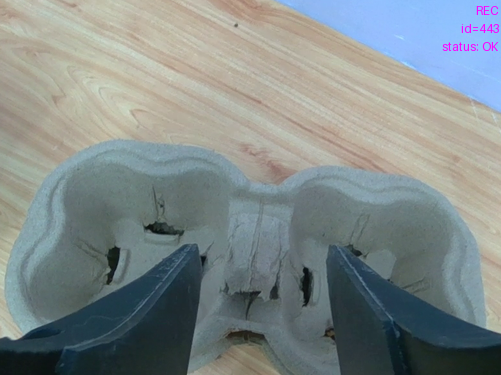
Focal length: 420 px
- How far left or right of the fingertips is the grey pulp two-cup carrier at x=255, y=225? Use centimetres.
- left 0.4 centimetres
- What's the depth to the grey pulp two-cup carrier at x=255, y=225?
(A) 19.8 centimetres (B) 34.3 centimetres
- A
